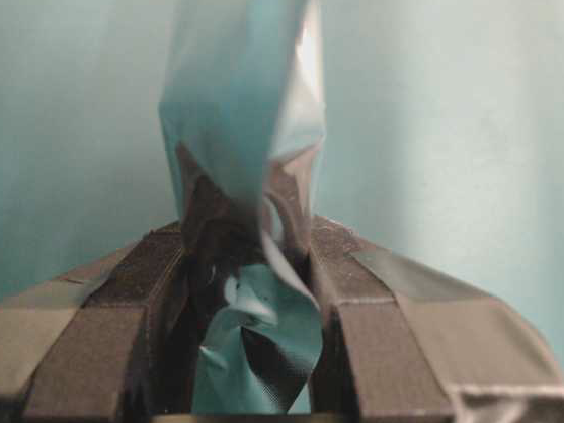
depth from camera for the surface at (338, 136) about 17.9 cm
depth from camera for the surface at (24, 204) about 15.6 cm
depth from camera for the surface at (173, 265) about 10.2 cm
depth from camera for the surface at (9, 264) about 14.8 cm
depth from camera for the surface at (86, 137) about 16.7 cm
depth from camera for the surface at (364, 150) about 17.8 cm
